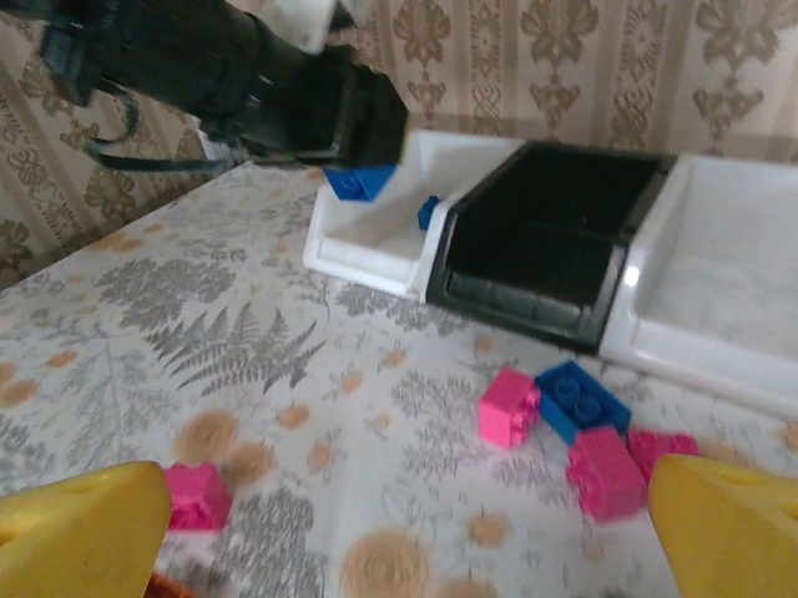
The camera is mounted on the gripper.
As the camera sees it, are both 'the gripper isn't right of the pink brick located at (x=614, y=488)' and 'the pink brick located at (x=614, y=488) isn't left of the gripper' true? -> yes
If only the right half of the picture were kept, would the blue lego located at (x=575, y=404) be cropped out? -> no
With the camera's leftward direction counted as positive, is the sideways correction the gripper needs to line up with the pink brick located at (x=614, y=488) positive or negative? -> negative
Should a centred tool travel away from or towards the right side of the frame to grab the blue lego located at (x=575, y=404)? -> towards
